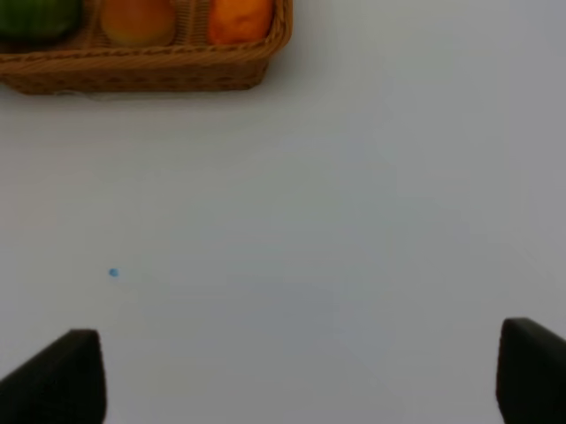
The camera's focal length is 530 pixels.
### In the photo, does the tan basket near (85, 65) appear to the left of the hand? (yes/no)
yes

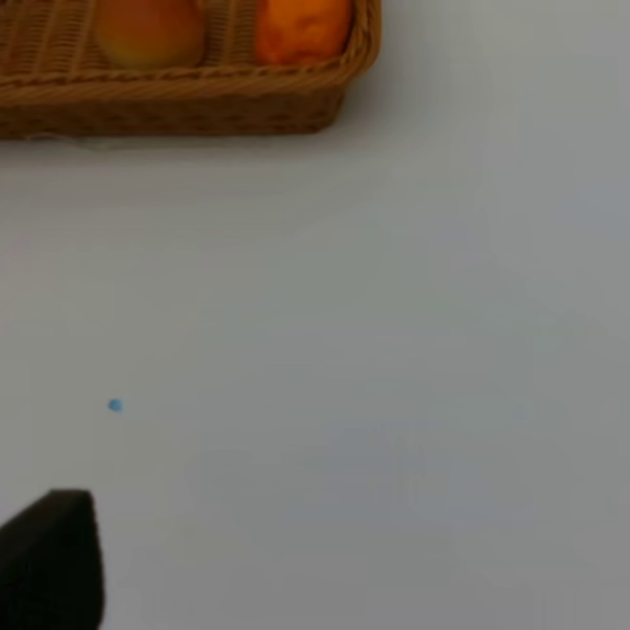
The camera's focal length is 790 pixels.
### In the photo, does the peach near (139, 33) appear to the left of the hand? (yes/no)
yes

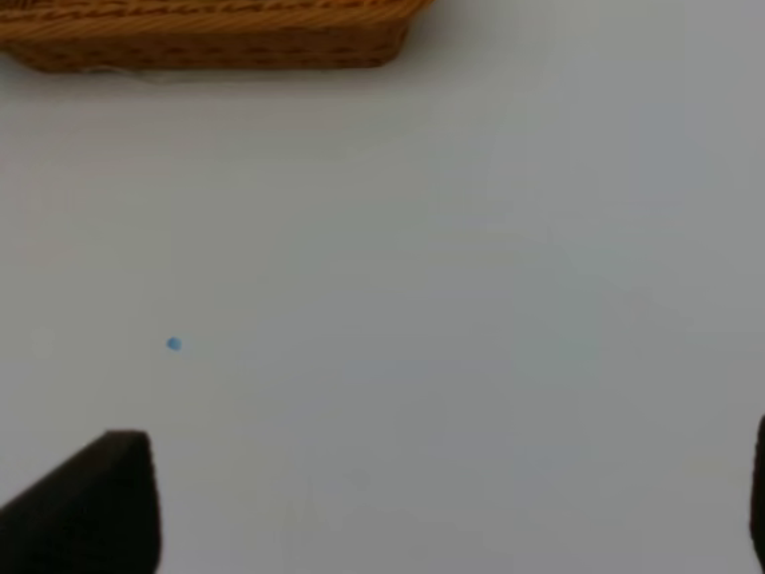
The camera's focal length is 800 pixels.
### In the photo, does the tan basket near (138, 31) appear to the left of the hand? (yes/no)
yes

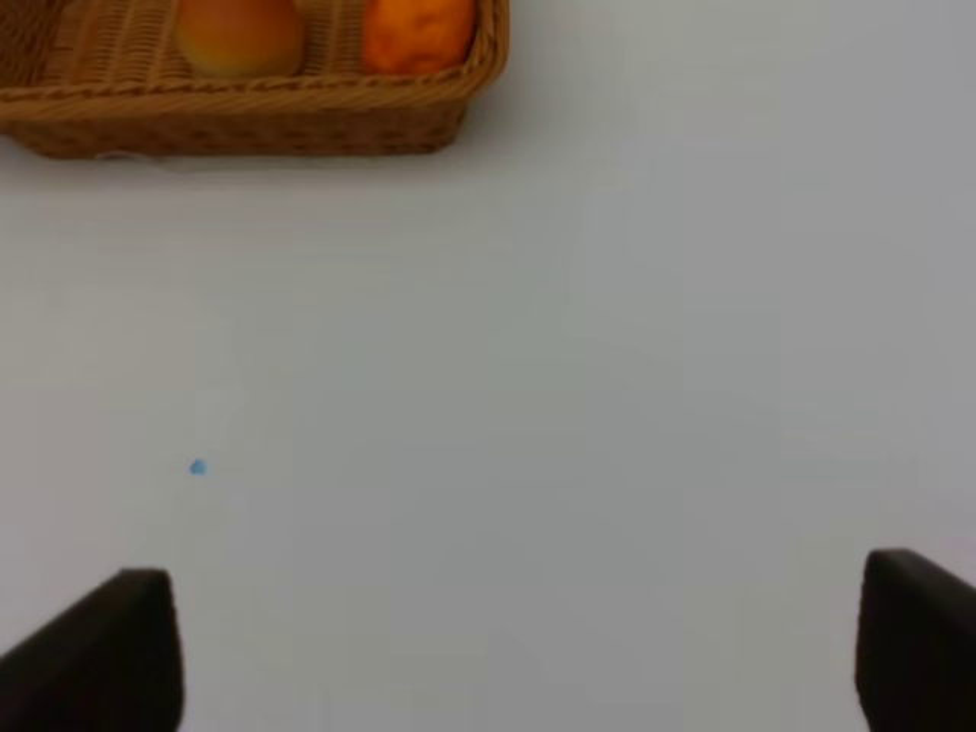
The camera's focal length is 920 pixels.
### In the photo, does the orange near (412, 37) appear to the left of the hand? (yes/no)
yes

